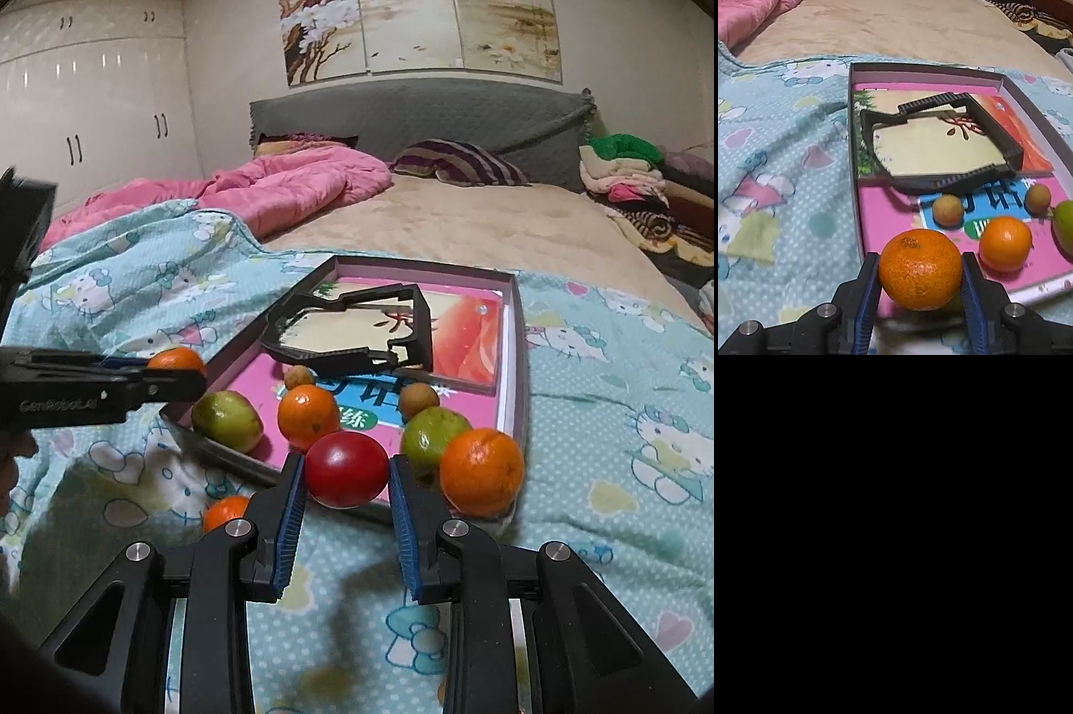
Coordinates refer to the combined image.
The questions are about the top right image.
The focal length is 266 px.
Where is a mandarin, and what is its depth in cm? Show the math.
Position in the image: (921, 269)
Endpoints: (878, 269), (963, 269)
Apparent size = 963 − 878 = 85 px
Physical size ≈ 3.5 cm
Depth = focal length × physical size / apparent size = 266 × 3.5 / 85 = 11.0 cm
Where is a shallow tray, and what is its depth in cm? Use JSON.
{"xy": [1055, 144], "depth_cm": 28.2}
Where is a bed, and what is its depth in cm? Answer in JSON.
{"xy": [890, 18], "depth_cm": 58.2}
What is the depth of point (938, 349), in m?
0.147
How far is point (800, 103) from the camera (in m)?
0.273
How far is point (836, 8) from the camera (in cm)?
62.0
